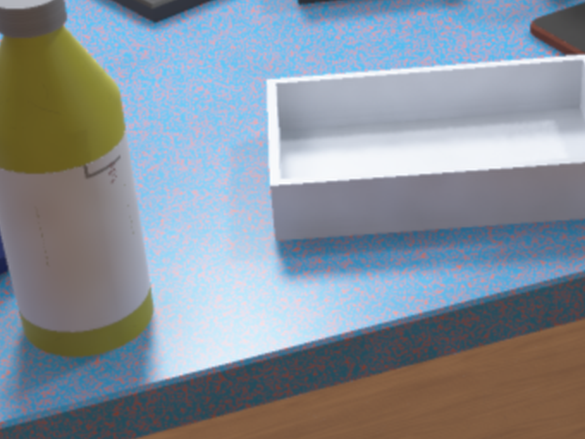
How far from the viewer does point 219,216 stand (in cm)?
71.1

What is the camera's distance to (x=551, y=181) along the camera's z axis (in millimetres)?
674

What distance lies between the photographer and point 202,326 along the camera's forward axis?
2.078ft

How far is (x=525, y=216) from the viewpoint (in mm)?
685

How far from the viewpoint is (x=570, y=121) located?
0.76m

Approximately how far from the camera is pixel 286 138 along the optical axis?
768mm
